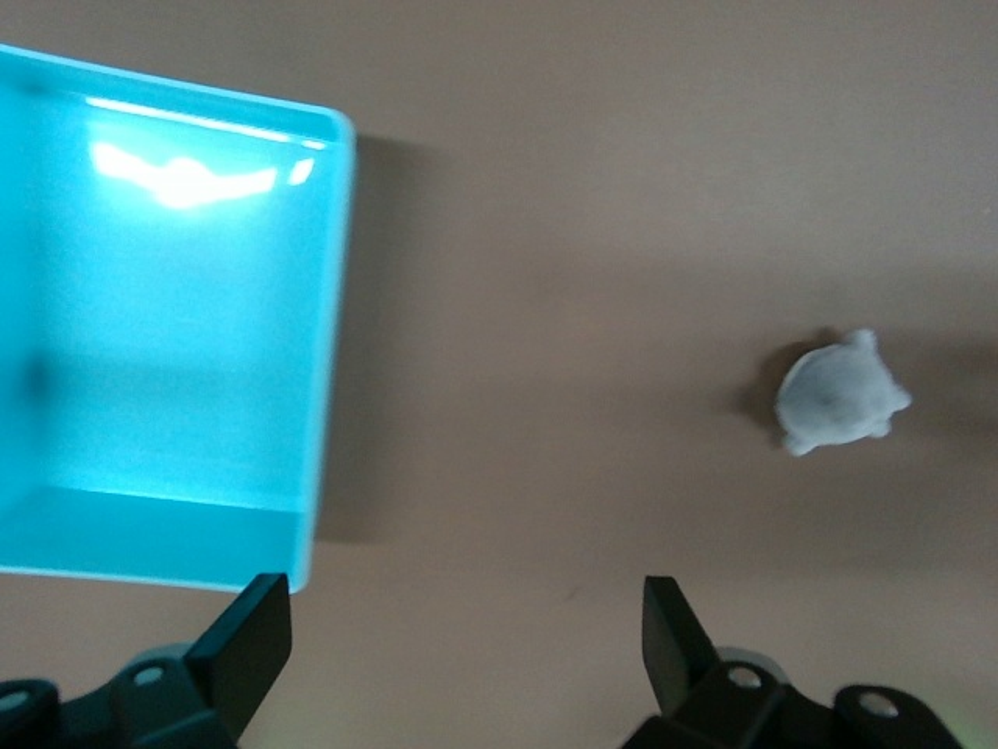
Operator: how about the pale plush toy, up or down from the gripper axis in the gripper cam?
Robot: up
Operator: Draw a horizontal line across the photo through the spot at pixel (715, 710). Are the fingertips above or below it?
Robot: above
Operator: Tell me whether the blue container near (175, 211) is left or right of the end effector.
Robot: left
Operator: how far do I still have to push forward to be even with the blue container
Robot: 0.289 metres
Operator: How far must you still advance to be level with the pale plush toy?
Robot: 0.316 metres
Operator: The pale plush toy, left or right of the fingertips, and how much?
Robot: right: 0.276 metres
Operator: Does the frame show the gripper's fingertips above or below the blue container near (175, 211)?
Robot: below
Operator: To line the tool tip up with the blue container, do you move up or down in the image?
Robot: up
